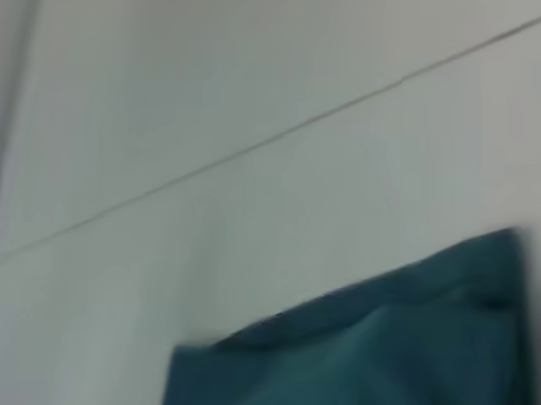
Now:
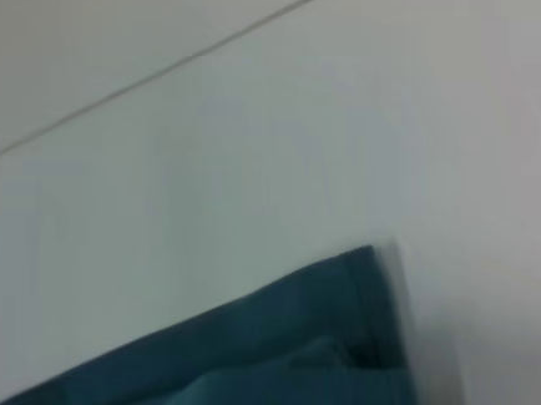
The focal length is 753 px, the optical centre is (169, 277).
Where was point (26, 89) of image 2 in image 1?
[258, 105]
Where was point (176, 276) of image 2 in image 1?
[360, 249]
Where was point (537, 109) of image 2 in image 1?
out of view
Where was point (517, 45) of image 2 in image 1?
out of view
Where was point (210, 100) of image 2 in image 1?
[393, 119]
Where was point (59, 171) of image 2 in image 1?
[280, 169]
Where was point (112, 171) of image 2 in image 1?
[319, 170]
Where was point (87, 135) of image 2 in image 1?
[302, 142]
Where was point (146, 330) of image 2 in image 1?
[337, 287]
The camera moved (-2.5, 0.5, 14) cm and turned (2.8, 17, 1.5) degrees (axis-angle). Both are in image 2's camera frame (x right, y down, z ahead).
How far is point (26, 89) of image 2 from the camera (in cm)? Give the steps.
Match in image 1: (258, 105)
Lens distortion: small
Corrected for the turn = (258, 105) rotated by (-2.8, -17, -1.5) degrees = (29, 143)
Disparity in y = 143 - 89 = 54 px
Pixels from centre = 143 - 277 = -134 px
Depth = (focal length * move down - pixels from centre * move ahead) / disparity = (753 * 0.5 - (-134) * 14) / 54 = (376.5 - (-1876)) / 54 = 2252.5 / 54 = 41.7 cm
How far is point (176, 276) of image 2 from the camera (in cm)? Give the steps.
Match in image 1: (360, 249)
Lens distortion: small
Corrected for the turn = (360, 249) rotated by (-2.8, -17, -1.5) degrees = (132, 284)
Disparity in x = 132 - 176 = -44 px
Pixels from centre = 132 - 169 = -37 px
Depth = (focal length * move right - pixels from centre * move ahead) / disparity = (753 * (-2.5) - (-37) * 14) / (-44) = (-1882.5 - (-518)) / (-44) = -1364.5 / (-44) = 31.0 cm
